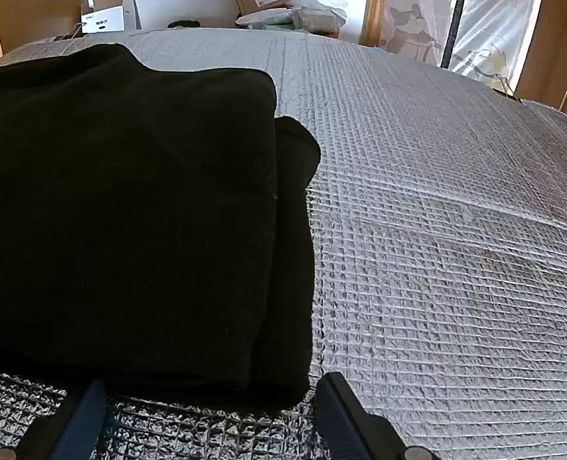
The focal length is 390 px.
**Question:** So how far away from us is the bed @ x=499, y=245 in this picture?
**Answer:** About 7.4 inches.

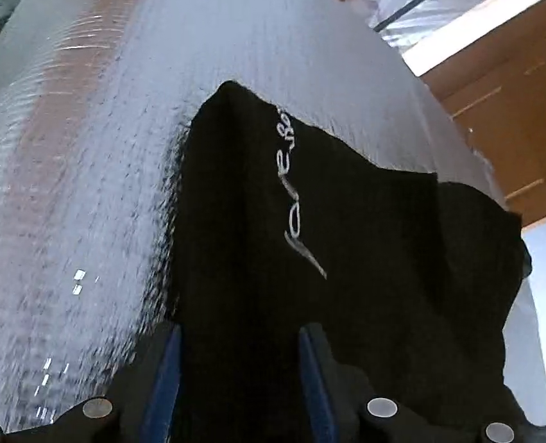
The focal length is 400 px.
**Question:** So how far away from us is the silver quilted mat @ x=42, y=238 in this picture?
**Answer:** About 4.4 inches.

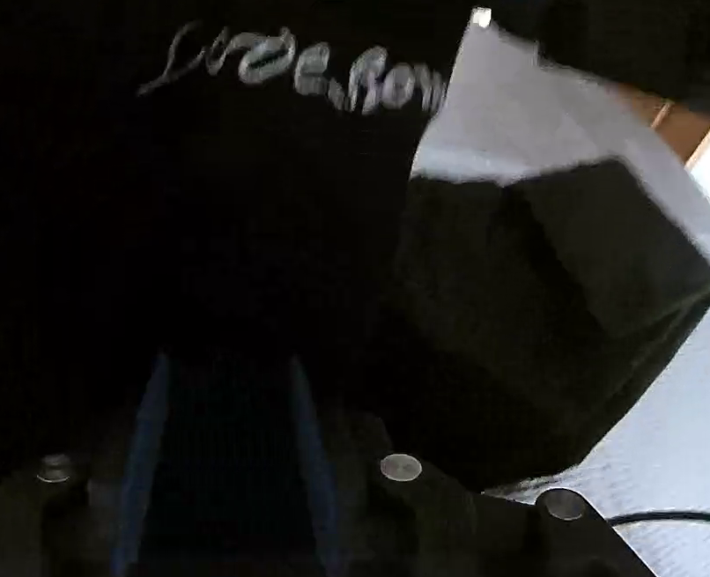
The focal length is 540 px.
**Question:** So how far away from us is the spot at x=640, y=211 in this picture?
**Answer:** About 14.5 inches.

